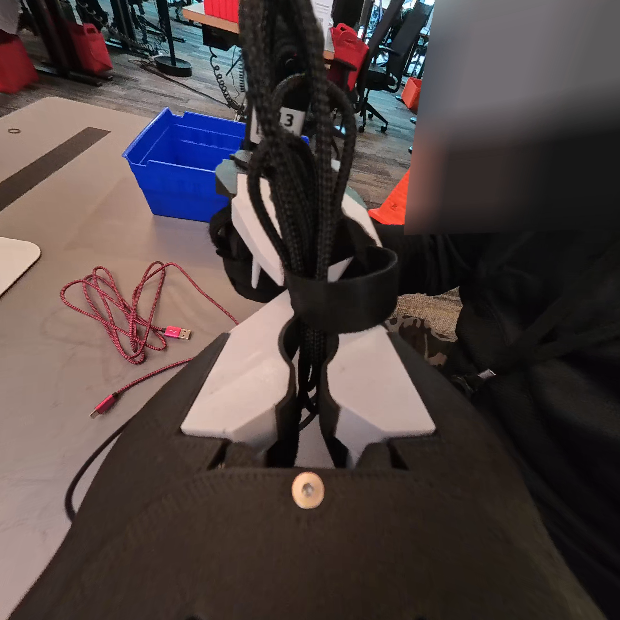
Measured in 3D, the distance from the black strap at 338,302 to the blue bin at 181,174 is 16.9 inches.
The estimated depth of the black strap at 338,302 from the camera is 3.4 inches.
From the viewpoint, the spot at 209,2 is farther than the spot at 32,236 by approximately 33.7 inches.
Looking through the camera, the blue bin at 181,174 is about 15.8 inches away.
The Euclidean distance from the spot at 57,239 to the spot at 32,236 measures 1.3 inches.
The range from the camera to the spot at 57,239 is 15.4 inches.
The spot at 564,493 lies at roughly 8.2 inches from the camera.
